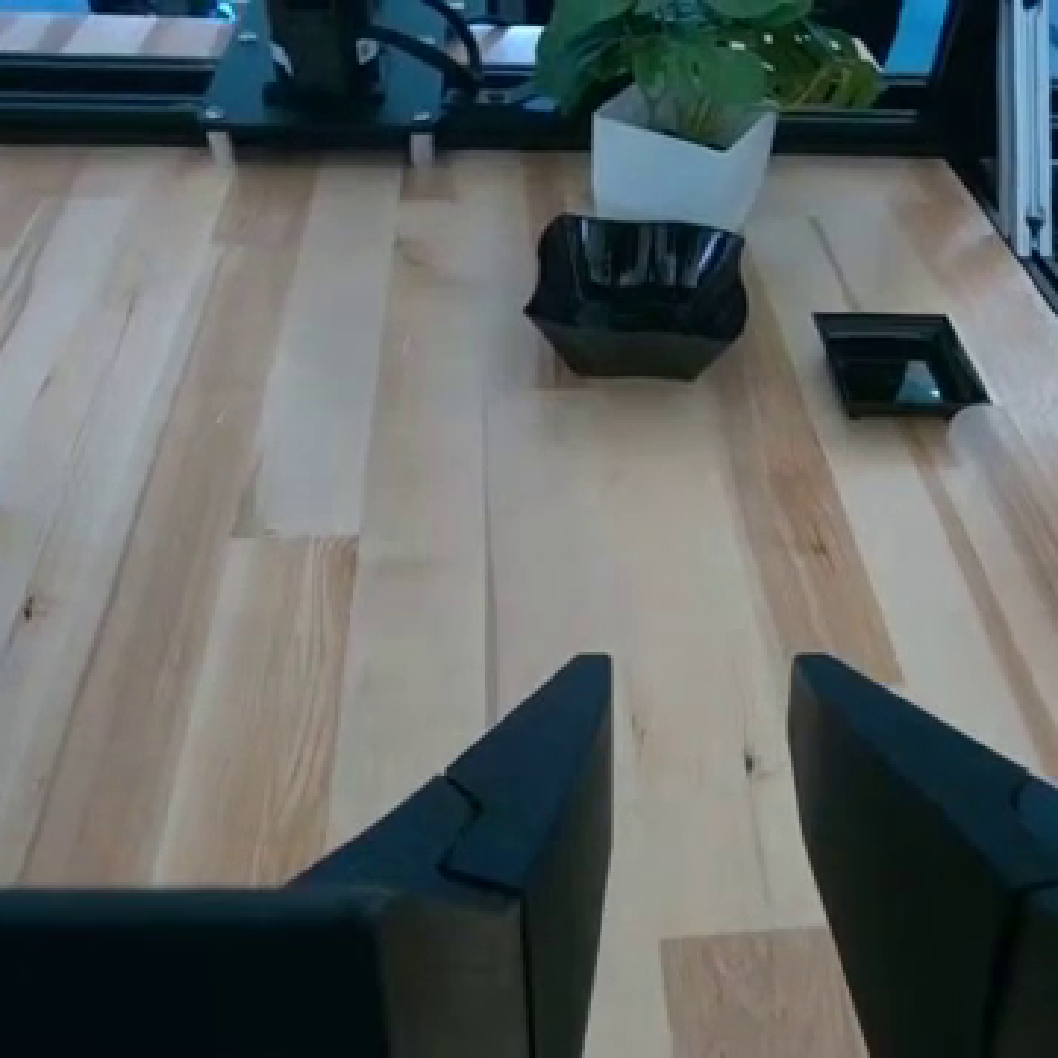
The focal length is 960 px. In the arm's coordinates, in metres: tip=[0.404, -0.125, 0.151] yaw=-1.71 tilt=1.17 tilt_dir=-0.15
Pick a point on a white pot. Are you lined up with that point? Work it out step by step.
White pot: at (668, 177)
Going straight down, the gripper lands: below the picture
Offset right in the picture ~ 0.011 m
Offset up in the picture ~ 0.358 m
Picture right, in the arm's axes = (cos(yaw), sin(yaw)) = (cos(-1.71), sin(-1.71)) = (-0.139, -0.990)
Picture up, in the arm's axes = (-sin(yaw), cos(yaw)) = (0.990, -0.139)
Move = offset right * picture right + offset up * picture up = 0.011 * (-0.139, -0.990) + 0.358 * (0.990, -0.139) = (0.353, -0.061) m
Goal = tip + move = (0.404, -0.125) + (0.353, -0.061) = (0.757, -0.186) m
Length of the move = sqrt(0.353**2 + (-0.061)**2) = 0.358 m
Lined up (within 0.02 m)? 0.358 >= 0.02, so no
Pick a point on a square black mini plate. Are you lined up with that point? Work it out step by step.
Square black mini plate: at (903, 371)
Going straight down, the gripper lands: below the picture
Offset right in the picture ~ 0.114 m
Offset up in the picture ~ 0.283 m
Picture right, in the arm's axes = (cos(yaw), sin(yaw)) = (cos(-1.71), sin(-1.71)) = (-0.139, -0.990)
Picture up, in the arm's axes = (-sin(yaw), cos(yaw)) = (0.990, -0.139)
Move = offset right * picture right + offset up * picture up = 0.114 * (-0.139, -0.990) + 0.283 * (0.990, -0.139) = (0.264, -0.152) m
Goal = tip + move = (0.404, -0.125) + (0.264, -0.152) = (0.668, -0.277) m
Length of the move = sqrt(0.264**2 + (-0.152)**2) = 0.305 m
Lined up (within 0.02 m)? 0.305 >= 0.02, so no
